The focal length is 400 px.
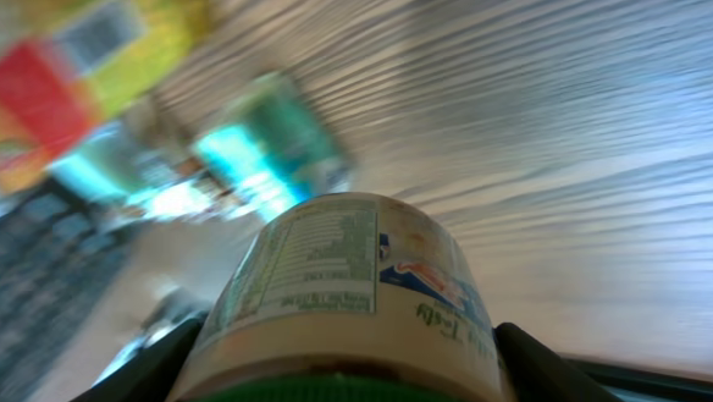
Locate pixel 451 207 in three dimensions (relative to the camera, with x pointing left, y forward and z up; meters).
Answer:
(-0.054, 0.227, -0.003)

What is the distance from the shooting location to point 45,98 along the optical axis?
0.129 meters

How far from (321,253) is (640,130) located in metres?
0.135

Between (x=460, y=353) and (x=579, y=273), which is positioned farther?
(x=579, y=273)

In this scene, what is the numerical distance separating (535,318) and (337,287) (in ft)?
0.865

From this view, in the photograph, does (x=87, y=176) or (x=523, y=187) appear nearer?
(x=523, y=187)

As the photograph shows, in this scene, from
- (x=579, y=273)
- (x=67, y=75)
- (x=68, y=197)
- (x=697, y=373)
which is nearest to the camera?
(x=67, y=75)

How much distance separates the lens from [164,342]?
0.079 m

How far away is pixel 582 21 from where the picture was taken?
124mm

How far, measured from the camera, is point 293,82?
203mm

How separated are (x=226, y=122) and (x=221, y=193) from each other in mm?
149

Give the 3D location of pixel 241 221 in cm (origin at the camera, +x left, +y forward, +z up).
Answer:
(11.2, 38.7, -2.0)

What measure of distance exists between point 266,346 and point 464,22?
0.129 m

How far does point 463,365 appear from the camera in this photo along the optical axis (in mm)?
62

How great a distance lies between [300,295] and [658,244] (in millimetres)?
189

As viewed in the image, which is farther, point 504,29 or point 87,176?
point 87,176

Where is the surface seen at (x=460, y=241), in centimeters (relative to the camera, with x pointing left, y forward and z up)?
(-6.6, 24.9, -2.5)

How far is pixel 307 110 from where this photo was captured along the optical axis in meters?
0.211

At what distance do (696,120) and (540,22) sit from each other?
0.208 ft

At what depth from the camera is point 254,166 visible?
187 mm

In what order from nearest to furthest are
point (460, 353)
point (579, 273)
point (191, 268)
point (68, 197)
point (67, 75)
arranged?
point (460, 353) → point (67, 75) → point (579, 273) → point (68, 197) → point (191, 268)

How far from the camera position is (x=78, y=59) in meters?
0.134

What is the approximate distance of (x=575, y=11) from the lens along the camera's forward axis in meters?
0.122
